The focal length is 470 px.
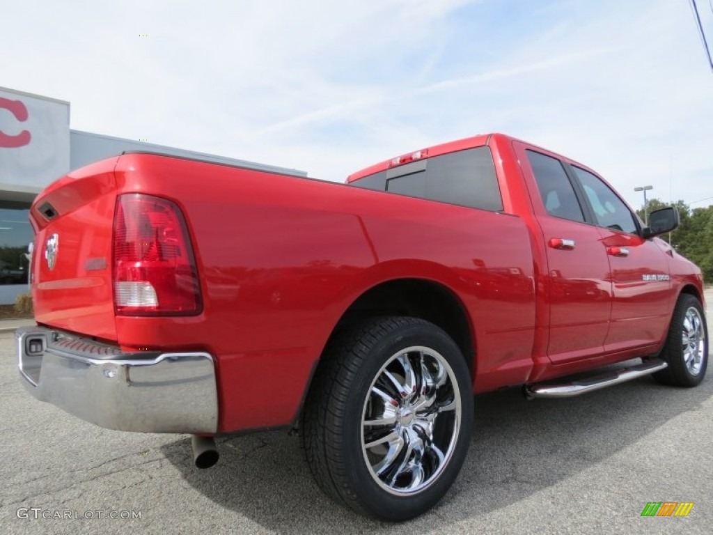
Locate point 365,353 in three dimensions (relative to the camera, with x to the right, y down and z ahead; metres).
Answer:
(0.04, 0.35, 1.92)

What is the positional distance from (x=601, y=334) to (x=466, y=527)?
1.84m

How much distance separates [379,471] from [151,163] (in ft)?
4.95

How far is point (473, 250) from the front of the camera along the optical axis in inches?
94.4

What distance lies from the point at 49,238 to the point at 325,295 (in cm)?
141

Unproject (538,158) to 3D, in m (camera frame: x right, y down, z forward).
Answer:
(1.25, -0.75, 3.26)

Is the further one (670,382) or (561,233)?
(670,382)

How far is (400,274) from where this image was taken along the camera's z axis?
2078 mm

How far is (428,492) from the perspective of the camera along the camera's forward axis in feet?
6.82

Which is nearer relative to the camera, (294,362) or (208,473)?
(294,362)

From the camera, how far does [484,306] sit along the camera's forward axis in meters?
2.42

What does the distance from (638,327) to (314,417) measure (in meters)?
2.91

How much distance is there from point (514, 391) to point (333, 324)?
295 centimetres

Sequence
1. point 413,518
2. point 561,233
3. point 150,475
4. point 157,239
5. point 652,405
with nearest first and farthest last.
point 157,239
point 413,518
point 150,475
point 561,233
point 652,405

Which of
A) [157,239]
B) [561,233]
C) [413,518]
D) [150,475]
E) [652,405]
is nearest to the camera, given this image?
[157,239]

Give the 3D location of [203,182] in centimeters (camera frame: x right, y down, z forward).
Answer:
(-53, -30, 165)

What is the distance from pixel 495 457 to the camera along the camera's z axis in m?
2.70

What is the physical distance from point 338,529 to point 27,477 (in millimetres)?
1721

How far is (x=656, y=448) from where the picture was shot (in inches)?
112

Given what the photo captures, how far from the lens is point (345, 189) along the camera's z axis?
2.03 m

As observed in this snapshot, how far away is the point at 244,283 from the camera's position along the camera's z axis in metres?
1.64

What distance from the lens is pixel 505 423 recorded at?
332 centimetres

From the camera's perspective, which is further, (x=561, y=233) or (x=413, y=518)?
(x=561, y=233)
